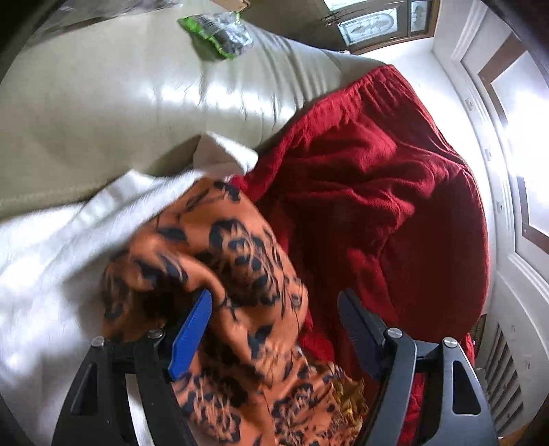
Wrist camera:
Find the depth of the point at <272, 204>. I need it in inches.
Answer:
~10.3 inches
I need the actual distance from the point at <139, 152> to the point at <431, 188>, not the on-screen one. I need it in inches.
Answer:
~16.3 inches
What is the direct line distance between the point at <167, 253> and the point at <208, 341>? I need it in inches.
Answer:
~2.7 inches
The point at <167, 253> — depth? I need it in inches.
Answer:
~4.1 inches
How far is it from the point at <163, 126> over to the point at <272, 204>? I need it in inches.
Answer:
~6.6 inches
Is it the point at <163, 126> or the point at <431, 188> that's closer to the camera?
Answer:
The point at <163, 126>
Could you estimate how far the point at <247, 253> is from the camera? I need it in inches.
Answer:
~5.6 inches
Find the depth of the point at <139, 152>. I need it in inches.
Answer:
~4.3 inches
